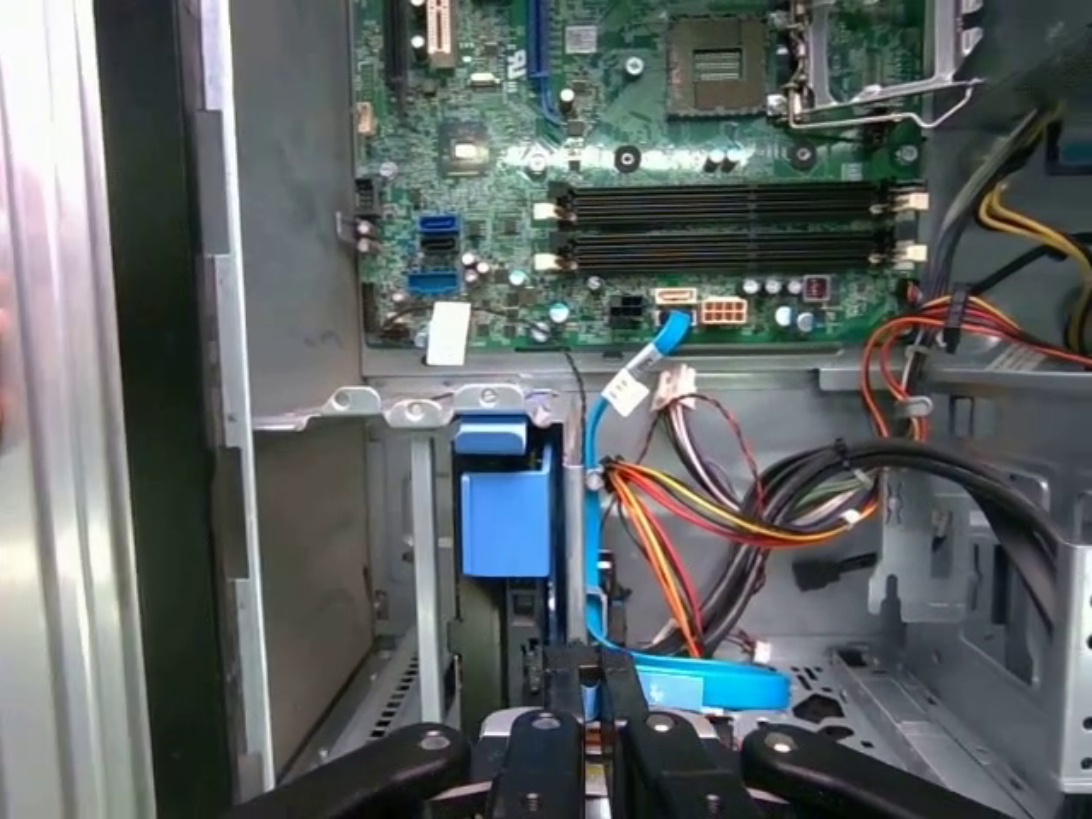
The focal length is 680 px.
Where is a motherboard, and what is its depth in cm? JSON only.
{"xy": [582, 169], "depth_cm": 29.5}
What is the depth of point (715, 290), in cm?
29.6
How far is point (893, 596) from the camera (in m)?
0.267
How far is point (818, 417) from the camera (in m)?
0.311
